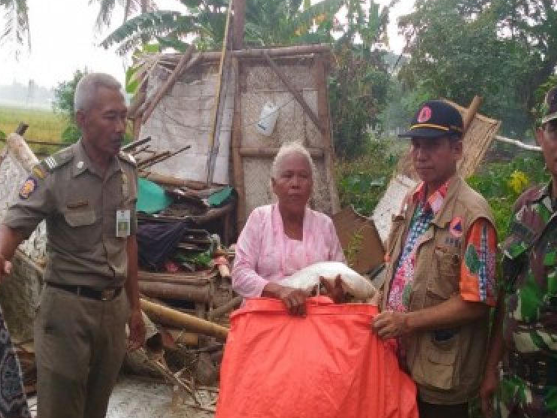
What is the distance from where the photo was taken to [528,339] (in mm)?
2056

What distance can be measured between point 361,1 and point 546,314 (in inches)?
501

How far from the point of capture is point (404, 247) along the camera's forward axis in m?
2.40

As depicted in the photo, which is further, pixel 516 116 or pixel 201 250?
pixel 516 116

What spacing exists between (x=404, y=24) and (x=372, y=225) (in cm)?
1131

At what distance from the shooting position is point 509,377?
2.15 meters

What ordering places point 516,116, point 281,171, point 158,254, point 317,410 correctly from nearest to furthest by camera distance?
point 317,410, point 281,171, point 158,254, point 516,116

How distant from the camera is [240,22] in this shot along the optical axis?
25.5ft

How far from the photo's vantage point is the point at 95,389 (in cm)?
298

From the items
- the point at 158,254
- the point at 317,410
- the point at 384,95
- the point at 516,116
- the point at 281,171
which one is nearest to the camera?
the point at 317,410

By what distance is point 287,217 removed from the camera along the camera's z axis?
109 inches

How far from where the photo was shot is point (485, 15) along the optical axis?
15.1m

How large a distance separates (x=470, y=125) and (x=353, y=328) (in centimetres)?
422

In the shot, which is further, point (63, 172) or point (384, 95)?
point (384, 95)

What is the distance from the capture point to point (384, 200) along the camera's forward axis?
6.98 metres

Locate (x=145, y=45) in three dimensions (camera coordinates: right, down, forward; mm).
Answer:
(-2561, -3152, 11446)

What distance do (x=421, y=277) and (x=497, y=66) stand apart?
13.3 metres

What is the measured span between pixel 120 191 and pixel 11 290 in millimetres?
1732

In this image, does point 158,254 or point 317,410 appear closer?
point 317,410

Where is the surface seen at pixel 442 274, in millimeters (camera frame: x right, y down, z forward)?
(601, 240, 2183)

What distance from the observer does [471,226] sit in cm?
215

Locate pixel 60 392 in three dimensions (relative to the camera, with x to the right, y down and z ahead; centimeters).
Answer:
(-100, 84, 277)

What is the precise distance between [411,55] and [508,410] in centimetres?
1392
